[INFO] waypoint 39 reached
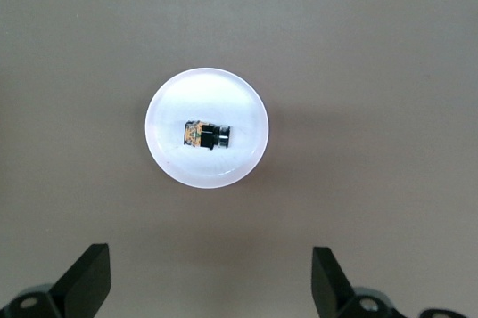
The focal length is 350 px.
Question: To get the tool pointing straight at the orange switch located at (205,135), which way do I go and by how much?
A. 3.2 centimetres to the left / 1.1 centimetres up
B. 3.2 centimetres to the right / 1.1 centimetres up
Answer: A. 3.2 centimetres to the left / 1.1 centimetres up

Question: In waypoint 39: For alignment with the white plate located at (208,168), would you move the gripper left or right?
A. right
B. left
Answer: B. left

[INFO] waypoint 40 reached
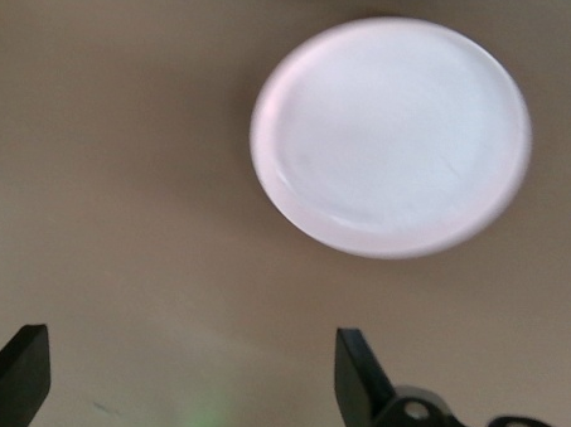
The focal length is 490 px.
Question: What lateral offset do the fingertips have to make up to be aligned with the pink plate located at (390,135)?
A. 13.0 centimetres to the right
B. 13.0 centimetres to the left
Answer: A. 13.0 centimetres to the right

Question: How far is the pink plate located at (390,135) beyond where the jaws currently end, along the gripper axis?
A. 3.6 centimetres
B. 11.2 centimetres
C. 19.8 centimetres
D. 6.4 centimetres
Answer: C. 19.8 centimetres

